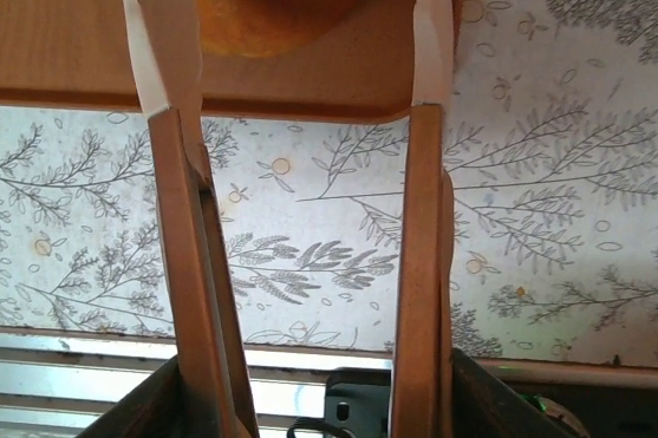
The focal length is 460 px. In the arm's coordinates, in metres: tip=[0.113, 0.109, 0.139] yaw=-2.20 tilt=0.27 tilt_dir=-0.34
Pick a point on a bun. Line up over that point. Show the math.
Bun: at (282, 2)
Spot straight below the gripper: (335, 227)
Offset right in the image ≈ -0.021 m
Offset up in the image ≈ 0.100 m
Image right, in the arm's axes = (cos(yaw), sin(yaw)) = (cos(-2.20), sin(-2.20)) = (-0.589, -0.808)
Image up, in the arm's axes = (-sin(yaw), cos(yaw)) = (0.808, -0.589)
Move = offset right × image right + offset up × image up = -0.021 × (-0.589, -0.808) + 0.100 × (0.808, -0.589) = (0.093, -0.042) m
Target = tip + move = (0.113, 0.109) + (0.093, -0.042) = (0.206, 0.067) m
Length of the move = √(0.093² + (-0.042)²) = 0.102 m
Already lined up (within 0.02 m)? 0.102 ≥ 0.02, so no
